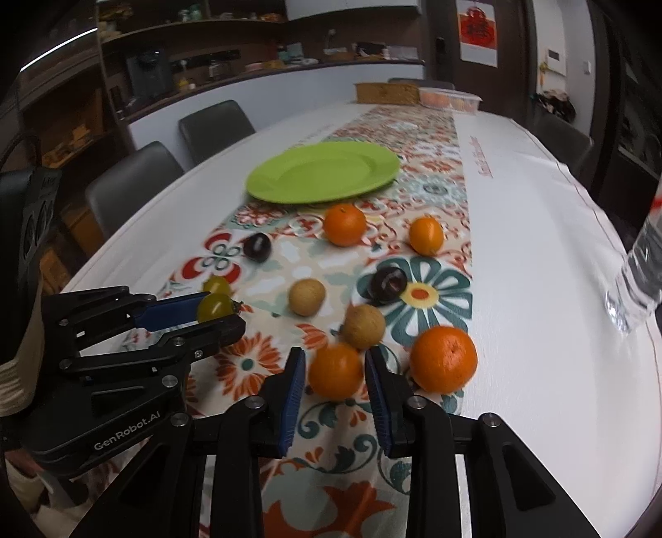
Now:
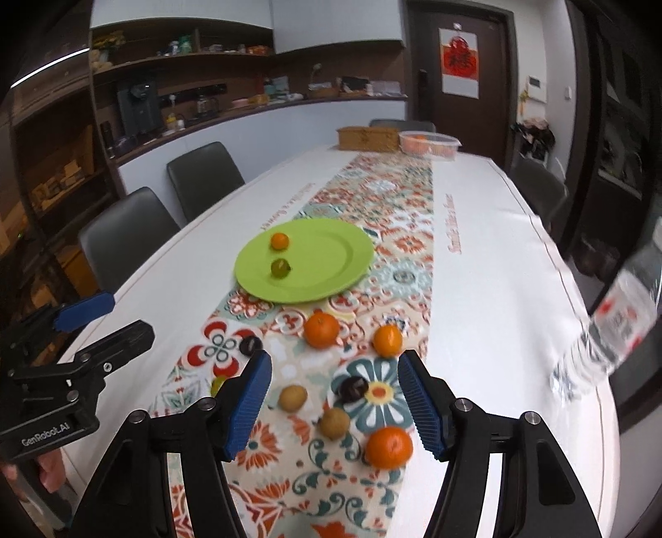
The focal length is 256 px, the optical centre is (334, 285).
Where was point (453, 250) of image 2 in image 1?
[484, 174]
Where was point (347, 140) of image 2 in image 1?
[365, 93]
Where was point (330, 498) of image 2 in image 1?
[355, 443]
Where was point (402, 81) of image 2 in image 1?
[420, 47]
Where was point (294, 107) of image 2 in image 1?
[309, 70]
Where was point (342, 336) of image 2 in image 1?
[369, 235]
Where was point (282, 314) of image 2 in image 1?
[297, 219]
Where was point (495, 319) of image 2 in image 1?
[539, 235]
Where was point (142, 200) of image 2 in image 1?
[153, 155]
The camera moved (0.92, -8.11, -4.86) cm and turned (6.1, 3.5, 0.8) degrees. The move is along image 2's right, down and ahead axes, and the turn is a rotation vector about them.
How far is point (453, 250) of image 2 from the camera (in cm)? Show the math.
Same point in image 1: (484, 174)
Lens distortion: too large to triangulate
Estimated depth ≈ 40.5 cm
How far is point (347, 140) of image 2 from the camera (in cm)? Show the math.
Same point in image 1: (365, 93)
Lens distortion: too large to triangulate
Estimated depth ≈ 96.7 cm
